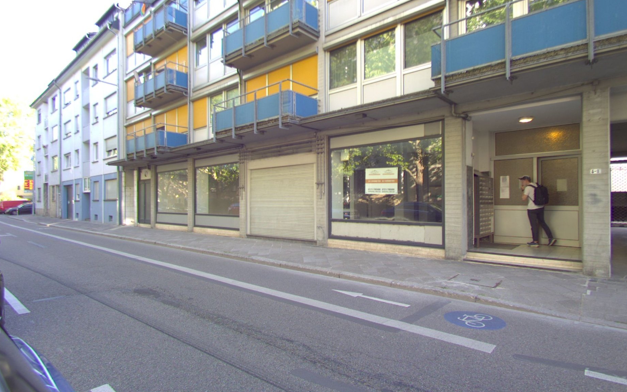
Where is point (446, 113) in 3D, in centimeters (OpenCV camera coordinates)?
(313, -190, 803)

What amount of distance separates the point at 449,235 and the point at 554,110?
3.54 metres

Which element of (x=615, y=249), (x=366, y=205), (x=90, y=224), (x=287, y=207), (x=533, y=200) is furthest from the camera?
(x=90, y=224)

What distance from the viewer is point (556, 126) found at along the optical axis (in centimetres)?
870

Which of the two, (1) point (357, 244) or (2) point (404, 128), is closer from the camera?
(2) point (404, 128)

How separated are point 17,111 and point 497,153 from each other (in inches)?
4039

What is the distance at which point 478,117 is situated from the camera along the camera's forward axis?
8.09m

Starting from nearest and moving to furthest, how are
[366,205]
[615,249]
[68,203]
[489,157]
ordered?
[615,249]
[489,157]
[366,205]
[68,203]

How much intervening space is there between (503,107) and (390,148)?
10.6 feet

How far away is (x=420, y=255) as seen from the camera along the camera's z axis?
335 inches

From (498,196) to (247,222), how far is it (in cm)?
853

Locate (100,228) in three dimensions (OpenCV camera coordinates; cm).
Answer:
(-1299, 191, 2052)

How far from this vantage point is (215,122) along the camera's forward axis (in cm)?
1190

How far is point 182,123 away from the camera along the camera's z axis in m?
16.4

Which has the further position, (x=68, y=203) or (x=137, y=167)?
(x=68, y=203)

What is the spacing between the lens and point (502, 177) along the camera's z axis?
9411 millimetres

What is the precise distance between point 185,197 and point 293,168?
1066 cm

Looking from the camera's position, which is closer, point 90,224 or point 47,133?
point 90,224

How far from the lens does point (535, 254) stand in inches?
294

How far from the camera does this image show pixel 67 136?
3111 cm

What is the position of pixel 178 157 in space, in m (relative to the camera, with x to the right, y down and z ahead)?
(-6.60, -1.83, 16.52)

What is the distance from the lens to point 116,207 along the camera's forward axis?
20879 millimetres

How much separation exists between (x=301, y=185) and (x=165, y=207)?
35.7 ft
